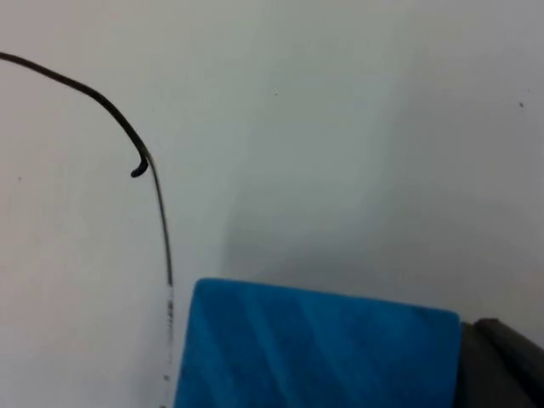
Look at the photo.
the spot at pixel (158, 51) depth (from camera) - 0.157 m
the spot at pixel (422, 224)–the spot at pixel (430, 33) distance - 0.057 m
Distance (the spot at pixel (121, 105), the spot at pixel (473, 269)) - 0.110 m
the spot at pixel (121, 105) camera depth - 0.155 m
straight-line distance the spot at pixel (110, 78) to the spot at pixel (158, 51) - 0.016 m
